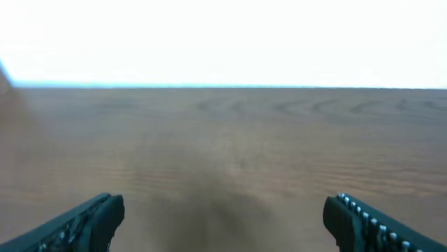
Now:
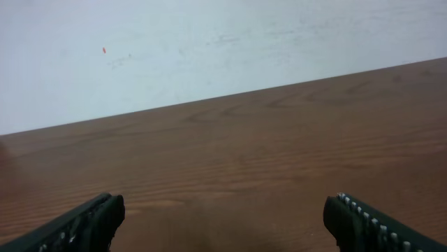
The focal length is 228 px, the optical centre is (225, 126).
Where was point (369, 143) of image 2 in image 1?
[354, 173]
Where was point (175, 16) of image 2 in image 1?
[203, 0]
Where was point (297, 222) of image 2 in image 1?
[278, 236]
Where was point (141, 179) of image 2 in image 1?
[151, 165]
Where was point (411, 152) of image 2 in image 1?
[386, 189]
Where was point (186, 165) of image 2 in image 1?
[192, 159]
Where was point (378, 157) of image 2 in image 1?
[358, 188]
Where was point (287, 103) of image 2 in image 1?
[293, 109]
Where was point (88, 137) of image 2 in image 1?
[100, 105]
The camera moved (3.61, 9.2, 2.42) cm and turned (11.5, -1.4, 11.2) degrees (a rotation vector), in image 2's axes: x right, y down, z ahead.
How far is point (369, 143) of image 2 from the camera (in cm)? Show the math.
In image 1: (354, 173)
Lens distortion: small
With the camera's turn undone = (354, 173) rotated by (-11.5, 1.4, -11.2) degrees = (380, 195)
Parallax in y = 195 − 143 = 52 px
Pixels from centre = 195 − 126 = 69 px
Depth = (focal length × move down − pixels from centre × move ahead) ÷ parallax = (228 × 9.2 − 69 × 2.42) ÷ 52 = (2097.6 − 166.98) ÷ 52 = 1930.62 ÷ 52 = 37.1 cm
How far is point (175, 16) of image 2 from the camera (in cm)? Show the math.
In image 1: (203, 0)
Lens distortion: small
With the camera's turn undone = (203, 0) rotated by (-11.5, 1.4, -11.2) degrees = (192, 60)
Parallax in y = 60 − 16 = 44 px
Pixels from centre = 60 − 126 = -66 px
Depth = (focal length × move down − pixels from centre × move ahead) ÷ parallax = (228 × 9.2 − (-66) × 2.42) ÷ 44 = (2097.6 − (-159.72)) ÷ 44 = 2257.32 ÷ 44 = 51.3 cm
